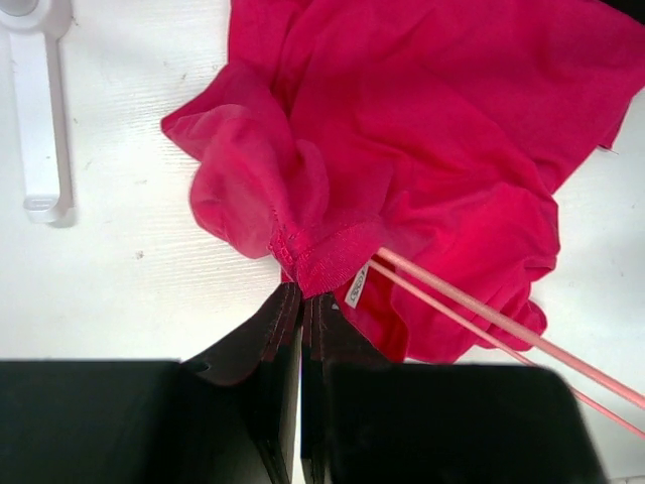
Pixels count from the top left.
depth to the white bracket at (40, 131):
34 cm
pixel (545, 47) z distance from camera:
35 cm
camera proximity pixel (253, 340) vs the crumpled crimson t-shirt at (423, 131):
pixel (253, 340)
